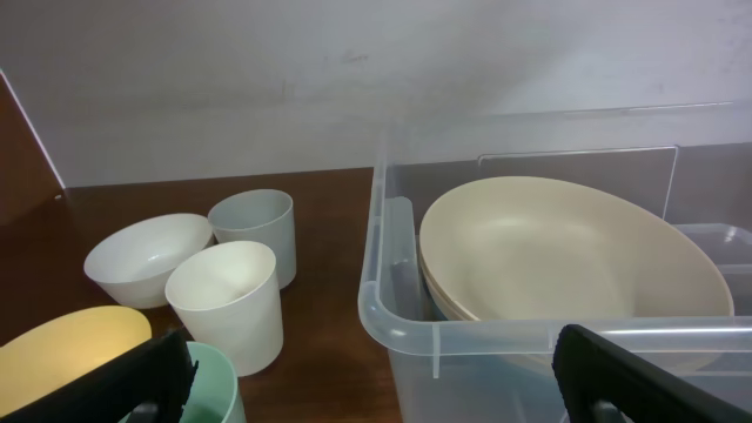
(1) With pixel x increasing to the right, is the container at (683, 175)'s x-coordinate minus the image centre's x positive or negative?
Solution: positive
(2) Cutting the print down the middle and keeping only the right piece, would you still have most of the white bowl at (134, 259)?
Solution: no
